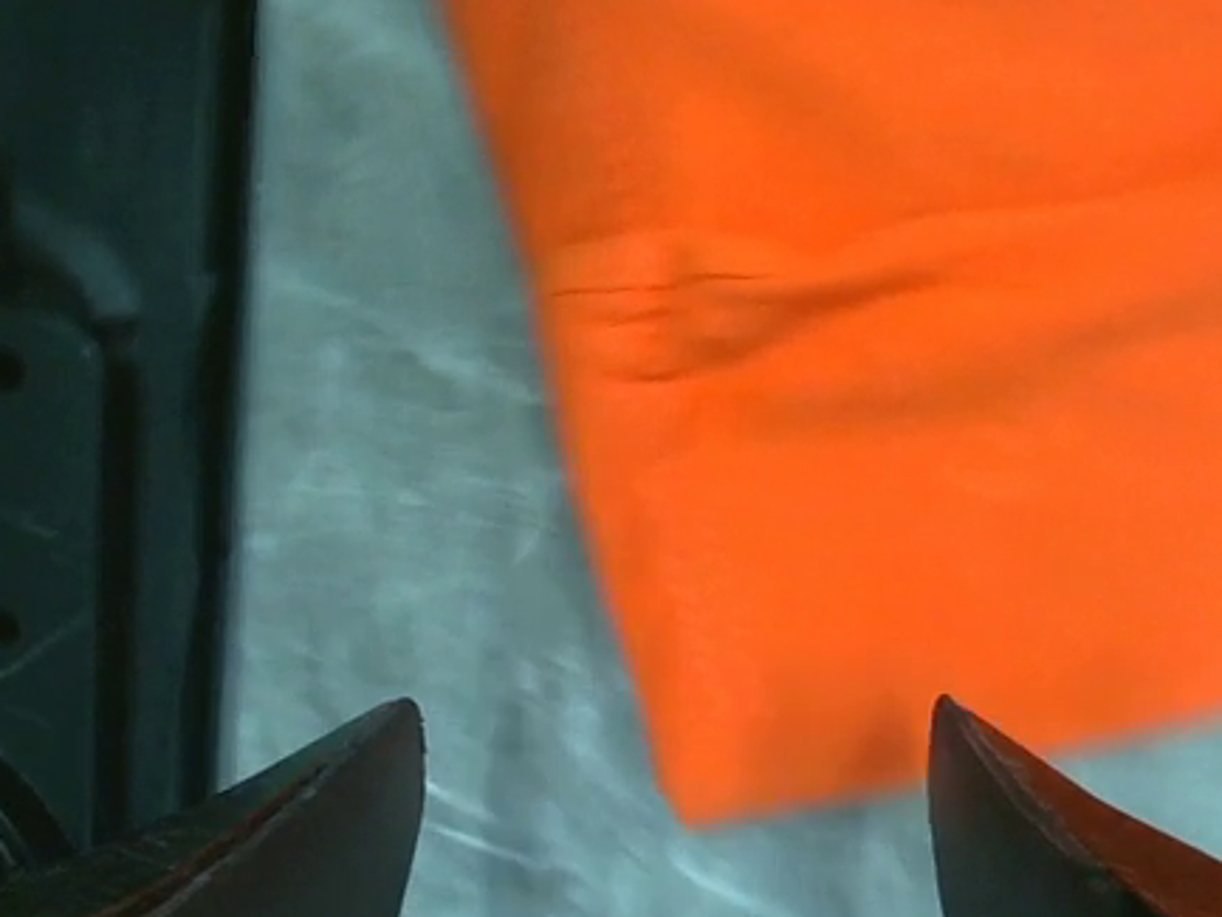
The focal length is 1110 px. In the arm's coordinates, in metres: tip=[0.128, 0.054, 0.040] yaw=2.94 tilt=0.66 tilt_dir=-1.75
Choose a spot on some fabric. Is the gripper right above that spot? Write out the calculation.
Fabric: at (1065, 314)
Going straight down, the gripper lands at: (681, 664)
Error right in the image ~ 0.058 m
Error up in the image ~ 0.055 m
Image right, in the arm's axes = (cos(yaw), sin(yaw)) = (cos(2.94), sin(2.94)) = (-0.980, 0.200)
Image up, in the arm's axes = (-sin(yaw), cos(yaw)) = (-0.200, -0.980)
Move = error right * image right + error up * image up = 0.058 * (-0.980, 0.200) + 0.055 * (-0.200, -0.980) = (-0.068, -0.042) m
New position = tip + move = (0.128, 0.054) + (-0.068, -0.042) = (0.060, 0.012) m
Distance to move = sqrt((-0.068)**2 + (-0.042)**2) = 0.080 m
Lined up (within 0.02 m)? 0.080 >= 0.02, so no
